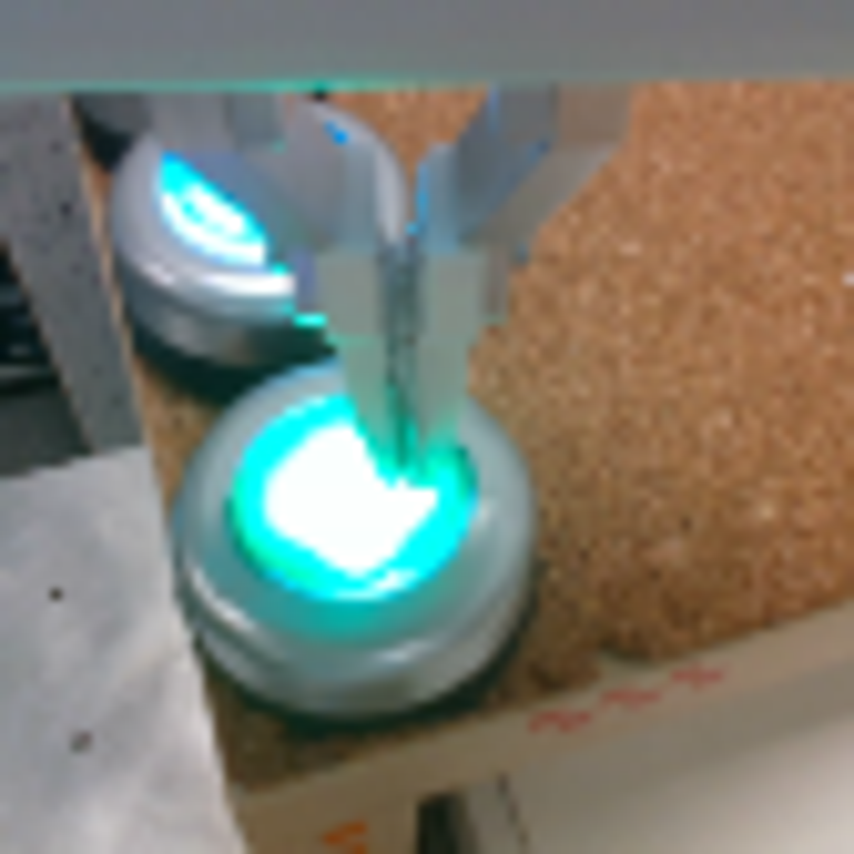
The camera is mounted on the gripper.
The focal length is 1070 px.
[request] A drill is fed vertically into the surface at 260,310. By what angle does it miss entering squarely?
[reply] 62°
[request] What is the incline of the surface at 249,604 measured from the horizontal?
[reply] 30°
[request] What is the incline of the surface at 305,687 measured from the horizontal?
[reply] 77°
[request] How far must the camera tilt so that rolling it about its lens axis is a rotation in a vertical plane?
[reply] 56°
